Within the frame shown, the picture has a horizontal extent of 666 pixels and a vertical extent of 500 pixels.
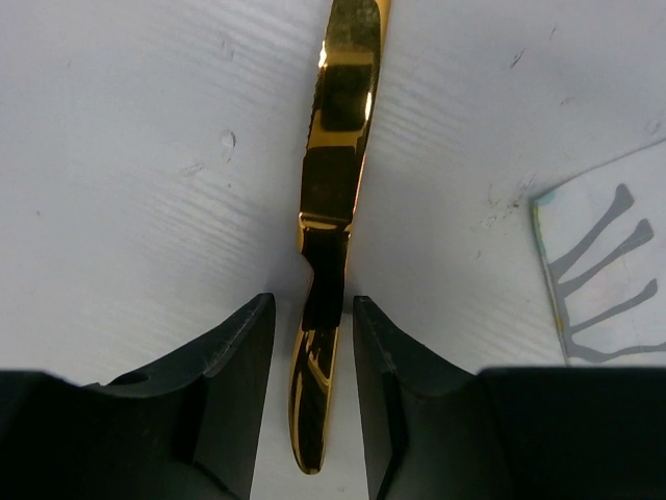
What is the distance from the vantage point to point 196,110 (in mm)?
124

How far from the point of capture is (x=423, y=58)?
4.69 inches

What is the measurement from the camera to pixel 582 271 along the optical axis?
0.466ft

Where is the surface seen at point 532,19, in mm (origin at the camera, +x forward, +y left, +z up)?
(116, -59, 68)

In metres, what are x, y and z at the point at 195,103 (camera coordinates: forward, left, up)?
(0.124, 0.041, 0.047)

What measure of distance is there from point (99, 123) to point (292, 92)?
6.1 cm

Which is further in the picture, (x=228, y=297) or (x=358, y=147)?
(x=228, y=297)

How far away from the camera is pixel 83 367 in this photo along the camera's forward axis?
15.7 centimetres

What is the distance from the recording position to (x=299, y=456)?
17.0 cm

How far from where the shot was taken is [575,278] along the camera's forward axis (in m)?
0.143

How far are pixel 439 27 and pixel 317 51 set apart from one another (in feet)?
0.117

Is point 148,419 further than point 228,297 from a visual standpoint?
No

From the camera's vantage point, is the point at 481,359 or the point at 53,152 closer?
the point at 53,152

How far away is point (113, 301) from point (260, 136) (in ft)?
0.266

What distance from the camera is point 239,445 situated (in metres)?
0.095

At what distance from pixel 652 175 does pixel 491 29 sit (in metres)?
0.072

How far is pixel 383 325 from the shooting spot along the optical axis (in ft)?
0.356

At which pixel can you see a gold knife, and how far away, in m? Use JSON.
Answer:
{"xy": [333, 188], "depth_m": 0.131}
